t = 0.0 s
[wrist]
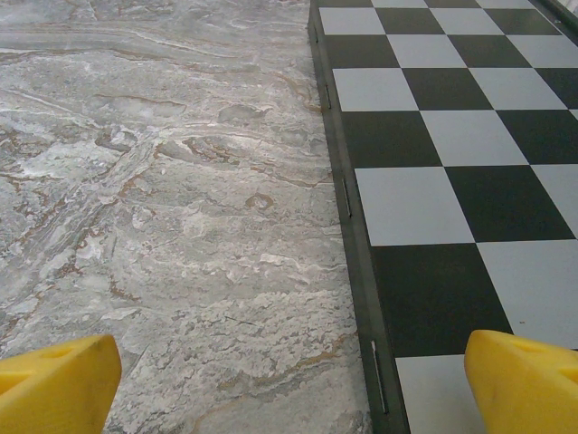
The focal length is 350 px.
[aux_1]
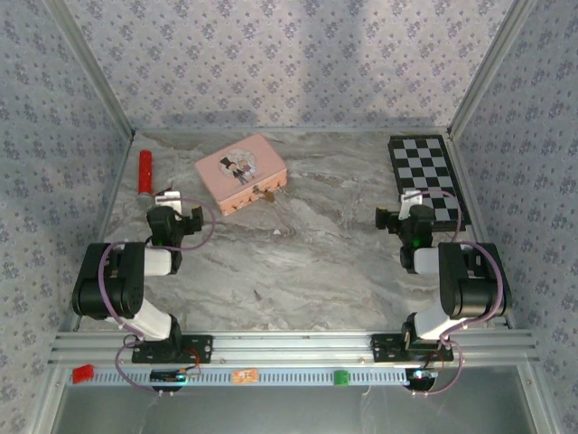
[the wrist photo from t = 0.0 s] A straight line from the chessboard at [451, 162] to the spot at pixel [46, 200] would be 8.2 inches long.
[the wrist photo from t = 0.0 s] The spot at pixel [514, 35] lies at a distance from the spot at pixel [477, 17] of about 1.2 inches.
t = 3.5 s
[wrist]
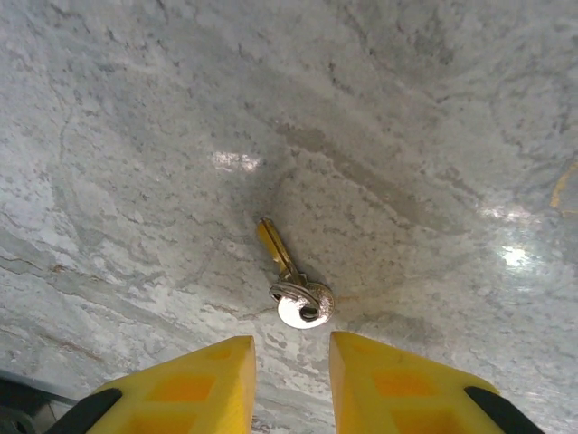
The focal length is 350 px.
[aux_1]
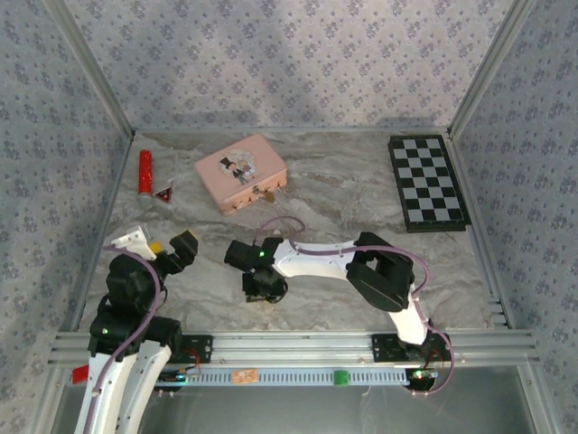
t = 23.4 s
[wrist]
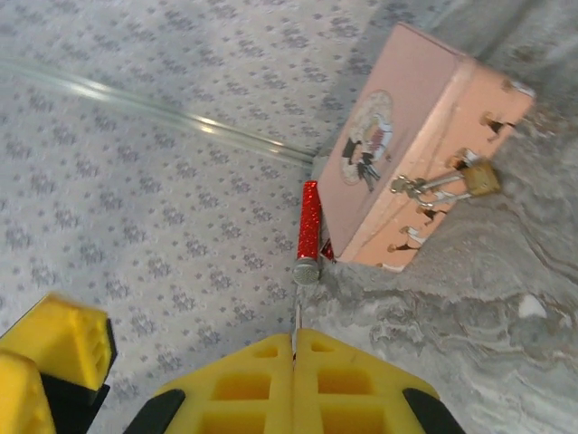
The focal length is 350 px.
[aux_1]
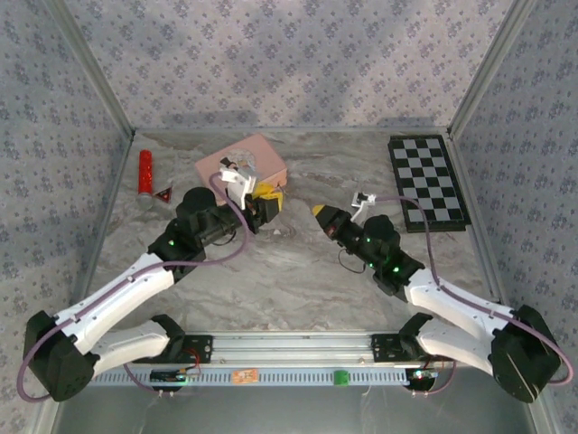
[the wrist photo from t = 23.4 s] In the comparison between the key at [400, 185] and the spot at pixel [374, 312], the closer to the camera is the key at [400, 185].
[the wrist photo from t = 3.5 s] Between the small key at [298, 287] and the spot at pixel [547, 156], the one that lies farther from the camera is the small key at [298, 287].
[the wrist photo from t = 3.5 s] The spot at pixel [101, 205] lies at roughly 3.9 inches from the camera.
